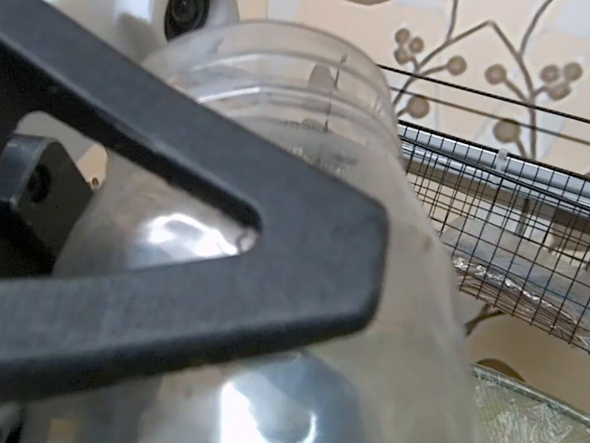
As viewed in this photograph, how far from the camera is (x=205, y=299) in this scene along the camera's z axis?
2.70 inches

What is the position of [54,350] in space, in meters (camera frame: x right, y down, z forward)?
(-0.029, 0.014, 0.064)

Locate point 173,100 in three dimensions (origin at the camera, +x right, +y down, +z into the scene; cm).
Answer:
(-1.8, -1.7, 8.1)

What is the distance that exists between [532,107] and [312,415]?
0.526 m

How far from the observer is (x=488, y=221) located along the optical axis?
1.886 ft

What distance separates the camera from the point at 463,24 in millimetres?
593

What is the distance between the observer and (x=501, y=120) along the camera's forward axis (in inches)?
22.79

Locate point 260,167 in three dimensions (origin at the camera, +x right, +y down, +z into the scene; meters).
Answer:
(-0.005, -0.007, 0.078)

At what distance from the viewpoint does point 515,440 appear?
16.13 inches

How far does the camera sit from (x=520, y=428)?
0.410m

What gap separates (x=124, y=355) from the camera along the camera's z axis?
6.6 cm

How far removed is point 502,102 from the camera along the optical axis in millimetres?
578

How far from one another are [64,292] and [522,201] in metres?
0.543

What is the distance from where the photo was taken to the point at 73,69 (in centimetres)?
8.0
